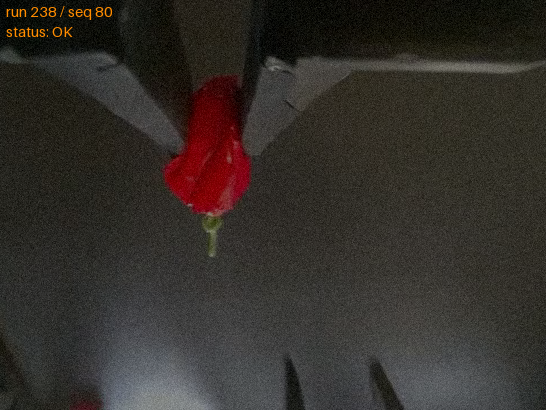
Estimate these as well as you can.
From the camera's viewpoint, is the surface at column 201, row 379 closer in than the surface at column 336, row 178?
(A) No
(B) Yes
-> (A) No
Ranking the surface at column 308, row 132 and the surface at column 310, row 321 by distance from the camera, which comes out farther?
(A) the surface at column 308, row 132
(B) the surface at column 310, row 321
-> (B) the surface at column 310, row 321
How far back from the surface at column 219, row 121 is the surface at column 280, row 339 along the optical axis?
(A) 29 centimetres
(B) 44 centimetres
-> (A) 29 centimetres
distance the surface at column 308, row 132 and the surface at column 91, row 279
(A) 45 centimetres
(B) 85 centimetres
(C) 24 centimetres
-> (C) 24 centimetres
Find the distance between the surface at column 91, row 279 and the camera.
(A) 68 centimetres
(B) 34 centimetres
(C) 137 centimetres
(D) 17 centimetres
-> (B) 34 centimetres
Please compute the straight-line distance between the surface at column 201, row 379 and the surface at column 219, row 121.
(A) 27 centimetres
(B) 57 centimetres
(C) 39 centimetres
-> (C) 39 centimetres
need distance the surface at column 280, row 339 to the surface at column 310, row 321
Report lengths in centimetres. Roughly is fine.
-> 4 centimetres
